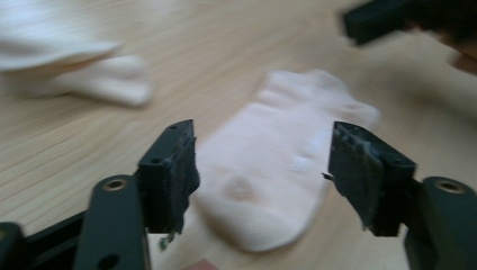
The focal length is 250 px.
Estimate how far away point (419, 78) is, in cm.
28.0
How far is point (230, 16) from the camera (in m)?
0.29
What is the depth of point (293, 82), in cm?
23.1
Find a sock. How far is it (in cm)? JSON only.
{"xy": [262, 158], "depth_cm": 17.0}
